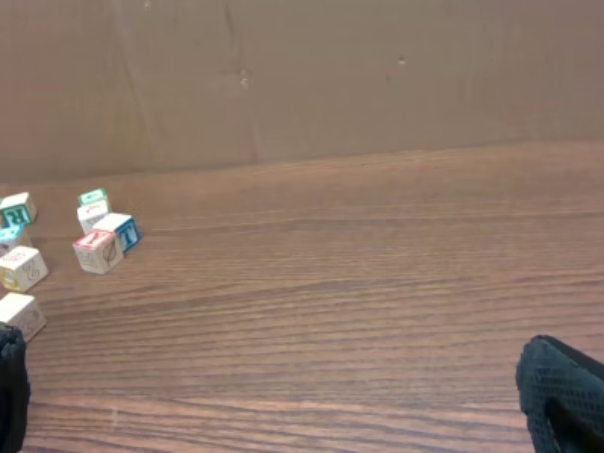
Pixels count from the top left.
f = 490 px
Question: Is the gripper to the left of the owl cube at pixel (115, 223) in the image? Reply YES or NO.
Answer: NO.

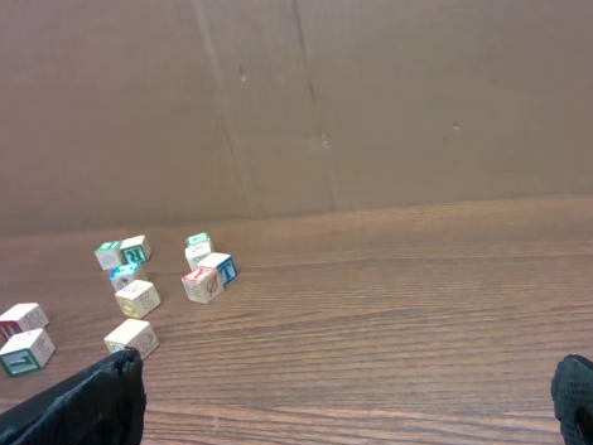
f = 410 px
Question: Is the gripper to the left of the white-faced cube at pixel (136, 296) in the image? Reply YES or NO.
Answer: NO.

